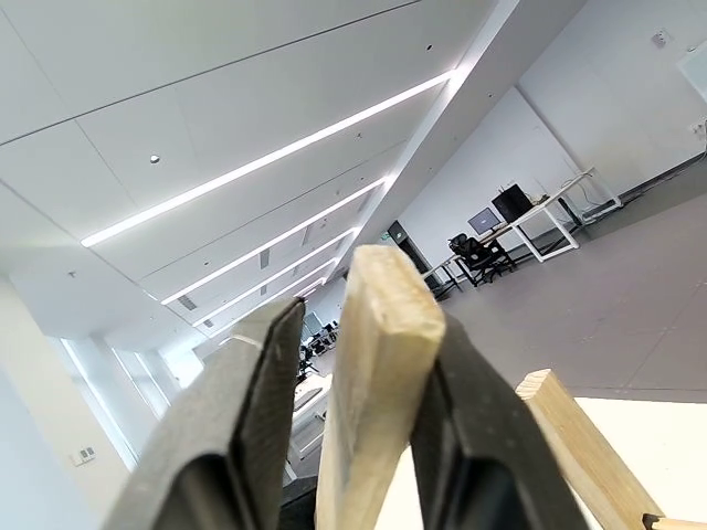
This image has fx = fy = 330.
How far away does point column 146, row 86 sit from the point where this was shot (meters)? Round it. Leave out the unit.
1.81
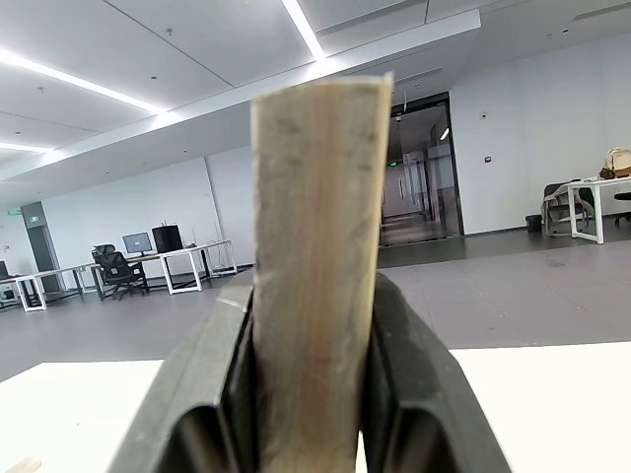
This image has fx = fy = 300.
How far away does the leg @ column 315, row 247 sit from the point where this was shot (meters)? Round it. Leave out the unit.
0.06
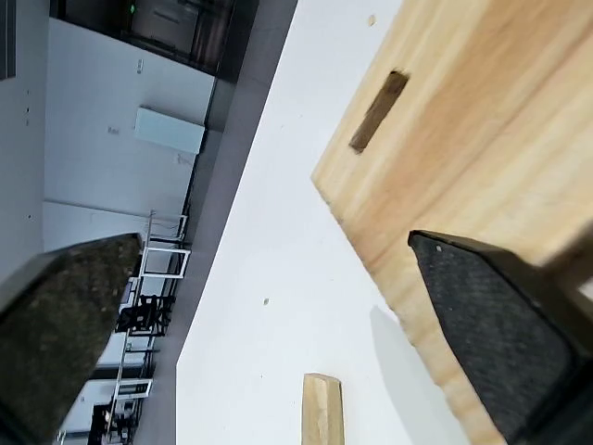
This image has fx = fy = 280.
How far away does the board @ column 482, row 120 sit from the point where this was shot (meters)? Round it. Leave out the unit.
0.09
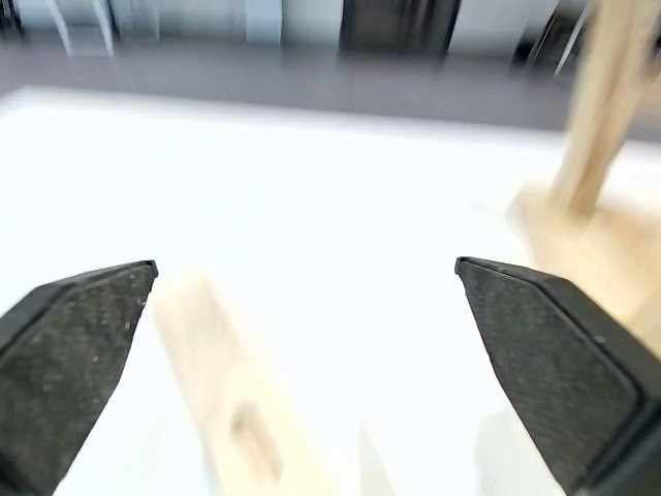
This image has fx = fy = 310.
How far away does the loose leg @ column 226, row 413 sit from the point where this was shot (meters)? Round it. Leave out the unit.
0.13
